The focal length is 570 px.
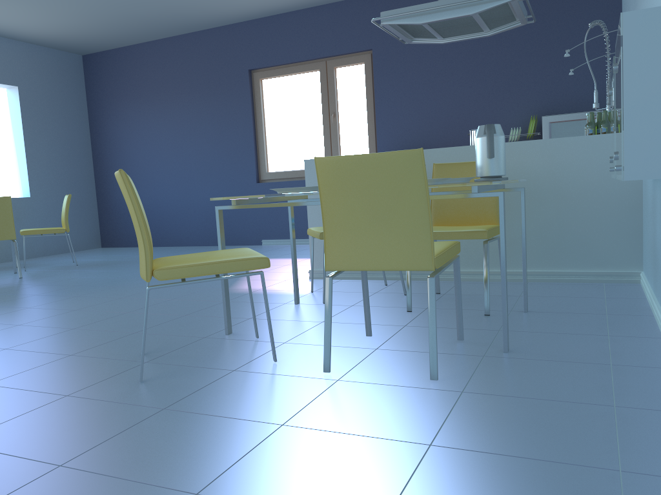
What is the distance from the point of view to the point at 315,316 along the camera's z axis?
272cm

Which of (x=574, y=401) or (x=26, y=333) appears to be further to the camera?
(x=26, y=333)

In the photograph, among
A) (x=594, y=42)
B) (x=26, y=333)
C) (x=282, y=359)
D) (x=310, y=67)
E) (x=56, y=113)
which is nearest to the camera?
(x=282, y=359)

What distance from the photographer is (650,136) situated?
1541 mm

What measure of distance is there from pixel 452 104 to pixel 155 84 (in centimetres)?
365

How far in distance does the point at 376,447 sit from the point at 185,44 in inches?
250

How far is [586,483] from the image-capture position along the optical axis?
3.64 feet

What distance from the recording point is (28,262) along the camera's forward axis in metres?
6.20

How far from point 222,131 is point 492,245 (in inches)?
164

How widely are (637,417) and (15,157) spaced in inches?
278

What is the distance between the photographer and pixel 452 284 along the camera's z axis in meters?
3.34

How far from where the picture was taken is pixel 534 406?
4.91 feet

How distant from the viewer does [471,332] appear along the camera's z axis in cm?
226

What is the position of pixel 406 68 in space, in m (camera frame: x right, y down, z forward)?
(0.75, -1.77, 5.64)

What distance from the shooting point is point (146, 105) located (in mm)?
7038

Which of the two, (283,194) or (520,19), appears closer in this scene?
(283,194)

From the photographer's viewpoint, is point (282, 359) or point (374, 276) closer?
point (282, 359)

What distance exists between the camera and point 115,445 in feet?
4.63

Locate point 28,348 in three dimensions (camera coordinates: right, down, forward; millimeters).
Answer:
(-1283, 430, 2434)

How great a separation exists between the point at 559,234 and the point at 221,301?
6.35 ft

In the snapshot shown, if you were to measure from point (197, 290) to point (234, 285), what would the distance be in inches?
9.8

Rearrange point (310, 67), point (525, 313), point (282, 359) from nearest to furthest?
point (282, 359)
point (525, 313)
point (310, 67)

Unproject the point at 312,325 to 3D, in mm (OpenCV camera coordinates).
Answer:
(-79, 347, 2532)
